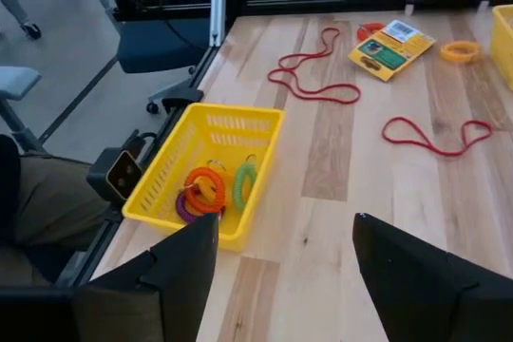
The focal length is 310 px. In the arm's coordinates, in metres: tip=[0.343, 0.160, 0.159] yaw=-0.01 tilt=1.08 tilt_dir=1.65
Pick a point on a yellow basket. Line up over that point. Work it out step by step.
Yellow basket: at (221, 133)
Spot straight below the gripper: (305, 341)
Offset right in the picture ≈ -0.076 m
Offset up in the picture ≈ 0.215 m
Picture right, in the arm's axes = (cos(yaw), sin(yaw)) = (cos(-0.01), sin(-0.01)) = (1.000, -0.010)
Picture up, in the arm's axes = (-sin(yaw), cos(yaw)) = (0.010, 1.000)
Move = offset right · picture right + offset up · picture up = -0.076 · (1.000, -0.010) + 0.215 · (0.010, 1.000) = (-0.074, 0.216) m
Target = tip + move = (0.343, 0.160) + (-0.074, 0.216) = (0.269, 0.376) m
Distance to move = √((-0.074)² + 0.216²) = 0.228 m
Lined up to begin with (within 0.02 m)? 0.228 ≥ 0.02, so no
